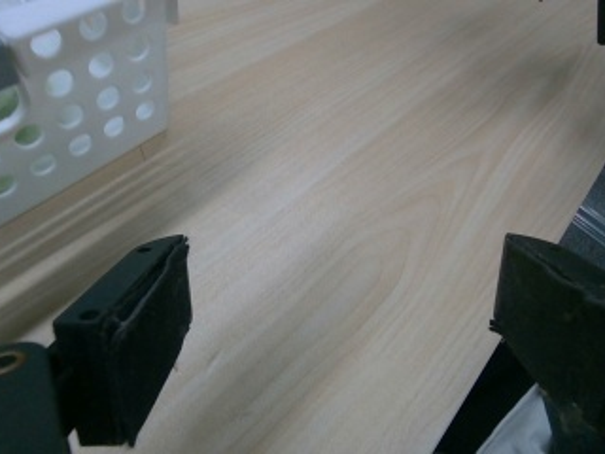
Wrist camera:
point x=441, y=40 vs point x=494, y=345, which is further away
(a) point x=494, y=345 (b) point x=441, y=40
(b)
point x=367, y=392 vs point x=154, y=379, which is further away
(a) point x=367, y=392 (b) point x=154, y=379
(a)
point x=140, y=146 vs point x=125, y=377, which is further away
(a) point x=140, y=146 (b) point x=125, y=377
(a)
